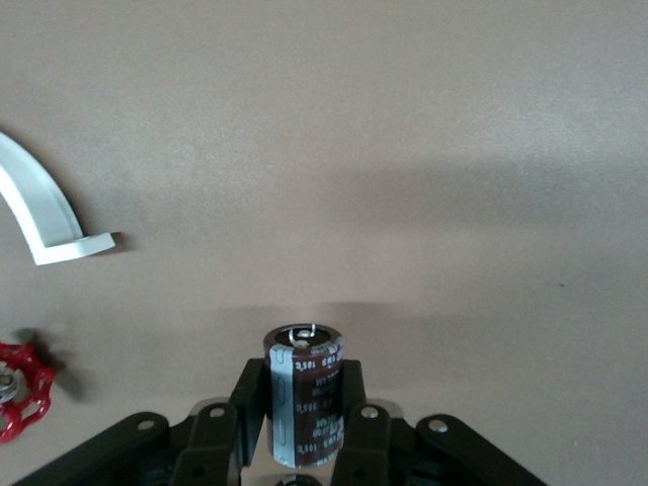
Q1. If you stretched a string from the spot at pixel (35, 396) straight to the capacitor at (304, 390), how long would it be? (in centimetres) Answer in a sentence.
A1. The segment joining the spot at pixel (35, 396) and the capacitor at (304, 390) has a length of 15.1 centimetres.

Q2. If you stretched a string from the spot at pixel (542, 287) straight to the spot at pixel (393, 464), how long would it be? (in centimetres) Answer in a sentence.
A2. The segment joining the spot at pixel (542, 287) and the spot at pixel (393, 464) has a length of 13.4 centimetres.

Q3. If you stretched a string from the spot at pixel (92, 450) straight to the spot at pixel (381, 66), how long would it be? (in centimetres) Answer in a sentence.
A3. The segment joining the spot at pixel (92, 450) and the spot at pixel (381, 66) has a length of 18.0 centimetres.

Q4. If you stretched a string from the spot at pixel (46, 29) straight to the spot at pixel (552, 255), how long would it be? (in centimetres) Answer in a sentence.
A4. The segment joining the spot at pixel (46, 29) and the spot at pixel (552, 255) has a length of 26.7 centimetres.

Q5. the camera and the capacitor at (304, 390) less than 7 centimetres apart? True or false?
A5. False.

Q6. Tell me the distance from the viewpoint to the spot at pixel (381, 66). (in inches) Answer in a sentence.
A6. From the viewpoint of this photo, the spot at pixel (381, 66) is 7.1 inches away.

